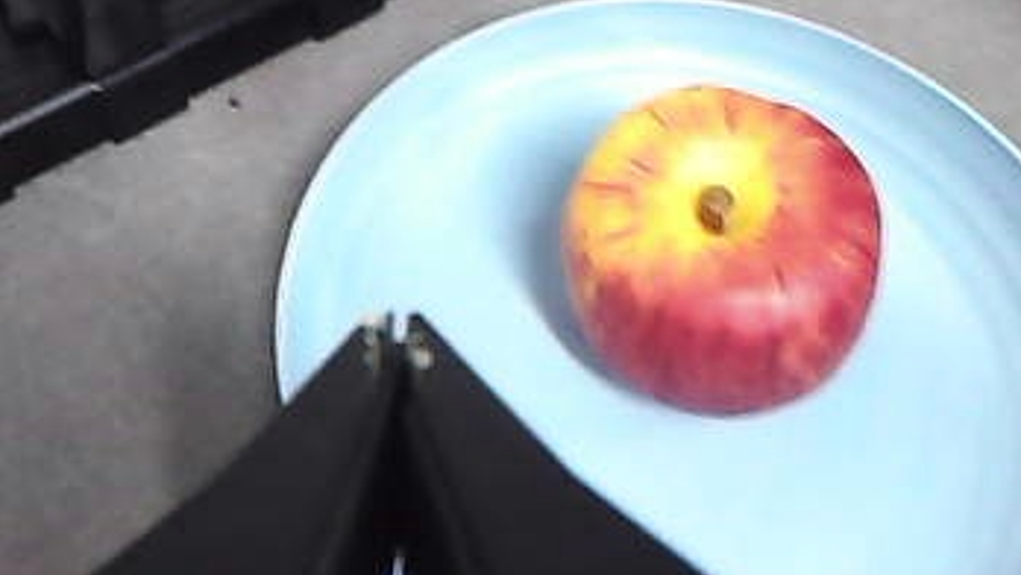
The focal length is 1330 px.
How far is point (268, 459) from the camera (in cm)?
9.9
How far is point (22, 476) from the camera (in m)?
0.316
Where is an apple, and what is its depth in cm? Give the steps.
Position in the image: (726, 244)
Opposite edges: (566, 201), (870, 302)
Apparent span = sqrt((870 - 566)^2 + (302 - 201)^2) = 320 px
True span: about 6.8 cm
Distance = focal length * true span / apparent span = 1330 * 6.8 / 320 = 28.3 cm
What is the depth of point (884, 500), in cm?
31.1
